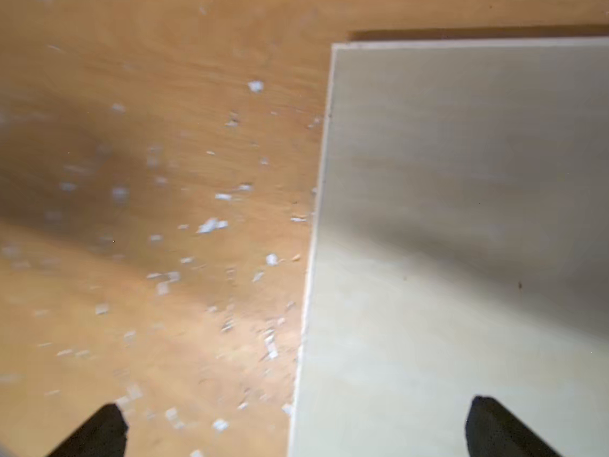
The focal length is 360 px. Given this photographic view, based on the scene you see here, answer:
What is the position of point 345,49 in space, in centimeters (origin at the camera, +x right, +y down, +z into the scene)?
(2.0, -8.3, 17.8)

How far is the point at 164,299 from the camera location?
0.225m

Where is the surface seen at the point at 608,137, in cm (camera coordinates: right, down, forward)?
(11.7, -3.3, 14.4)

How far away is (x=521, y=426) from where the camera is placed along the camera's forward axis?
0.088 metres

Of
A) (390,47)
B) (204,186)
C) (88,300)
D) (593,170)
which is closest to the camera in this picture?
(593,170)

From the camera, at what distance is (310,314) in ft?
0.629

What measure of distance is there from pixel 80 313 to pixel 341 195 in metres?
0.205

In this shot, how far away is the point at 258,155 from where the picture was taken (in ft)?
0.649

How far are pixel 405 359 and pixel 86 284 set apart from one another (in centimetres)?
21.6

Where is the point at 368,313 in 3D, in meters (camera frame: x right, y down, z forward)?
(0.031, 0.039, 0.182)

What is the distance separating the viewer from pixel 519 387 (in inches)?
6.33

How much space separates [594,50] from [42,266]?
1.129 feet

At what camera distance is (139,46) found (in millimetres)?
219

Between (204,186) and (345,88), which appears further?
(204,186)

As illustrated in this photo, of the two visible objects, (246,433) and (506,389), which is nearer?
(506,389)

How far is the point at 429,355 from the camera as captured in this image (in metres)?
0.172

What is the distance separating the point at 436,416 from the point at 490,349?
1.52 inches

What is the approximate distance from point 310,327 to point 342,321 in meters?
0.018

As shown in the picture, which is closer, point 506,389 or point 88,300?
point 506,389

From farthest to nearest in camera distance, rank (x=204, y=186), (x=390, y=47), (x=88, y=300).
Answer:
(x=88, y=300) → (x=204, y=186) → (x=390, y=47)

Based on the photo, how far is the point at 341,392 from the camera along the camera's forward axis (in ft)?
0.617

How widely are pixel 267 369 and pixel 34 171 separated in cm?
22.1

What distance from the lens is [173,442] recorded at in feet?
0.752
